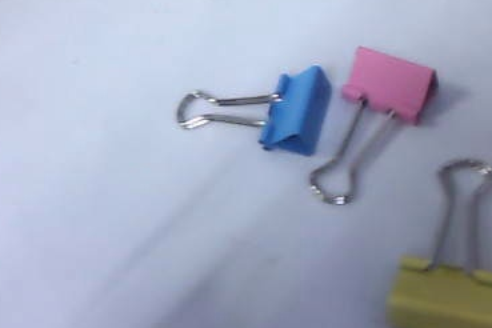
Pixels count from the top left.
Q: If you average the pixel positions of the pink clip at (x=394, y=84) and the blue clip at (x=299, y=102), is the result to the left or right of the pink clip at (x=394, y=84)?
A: left
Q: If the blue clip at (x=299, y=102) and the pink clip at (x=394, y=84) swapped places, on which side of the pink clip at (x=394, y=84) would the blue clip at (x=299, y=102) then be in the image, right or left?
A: right
